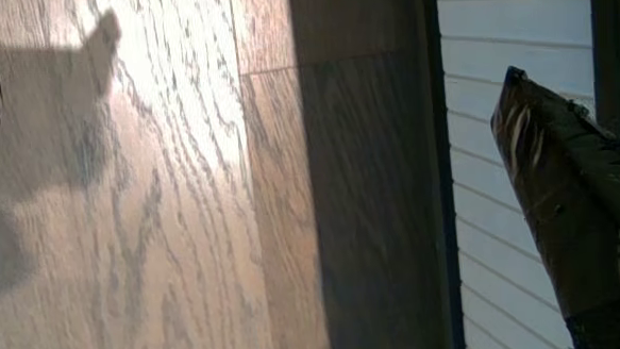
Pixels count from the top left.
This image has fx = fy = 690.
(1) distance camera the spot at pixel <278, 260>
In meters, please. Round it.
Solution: Roughly 0.56 meters
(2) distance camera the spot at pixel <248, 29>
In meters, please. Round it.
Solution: Roughly 0.52 meters
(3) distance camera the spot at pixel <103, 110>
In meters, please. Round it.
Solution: Roughly 0.49 meters
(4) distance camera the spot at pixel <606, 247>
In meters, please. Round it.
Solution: Roughly 0.10 meters
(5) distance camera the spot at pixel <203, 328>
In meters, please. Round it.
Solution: Roughly 0.55 meters
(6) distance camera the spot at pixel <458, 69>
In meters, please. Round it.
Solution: Roughly 0.40 meters
